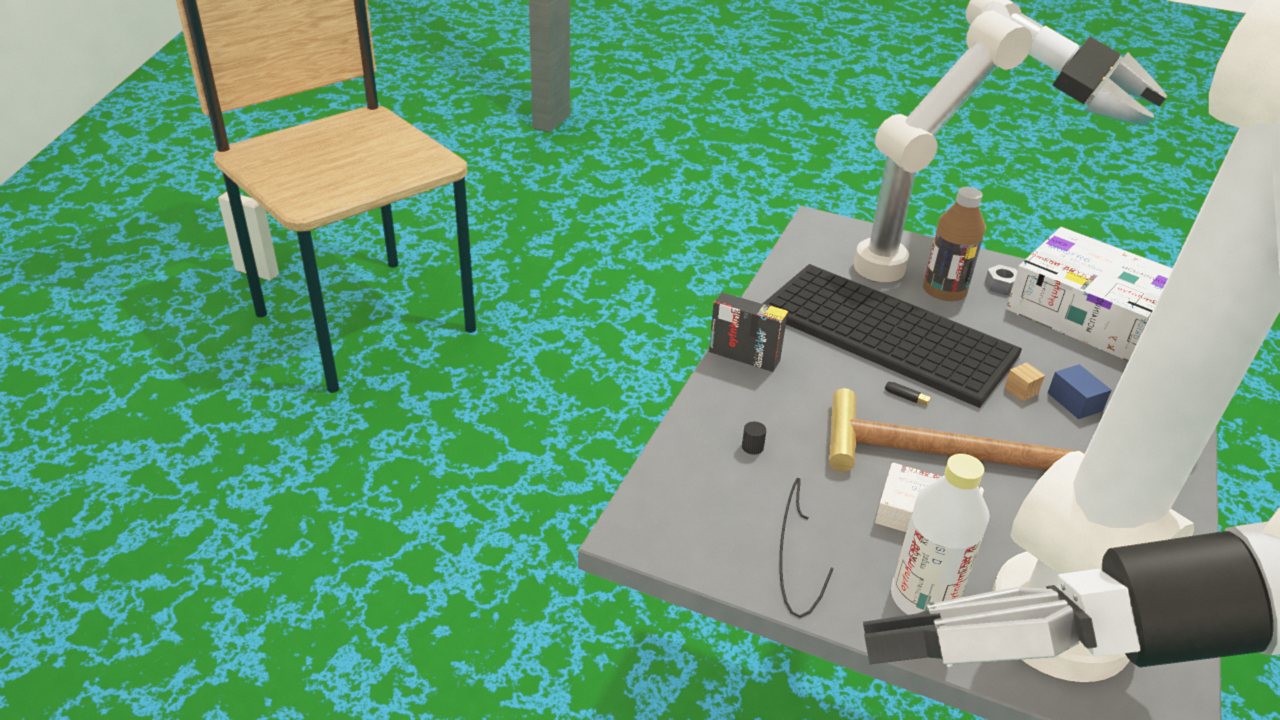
Point (1025, 228) is further than the block at (1079, 391) by how much in m?
Answer: 1.94 m
Estimate the camera's range to the plug at (906, 393). Answer in m.
Answer: 1.20 m
Of the two, point (228, 485) and point (1084, 551), which one is farther back?
Answer: point (228, 485)
Camera distance of point (1018, 88) in m?
Answer: 3.96 m
From the camera's point of view, is point (426, 264) more than 6 m away? (yes/no)
Answer: no
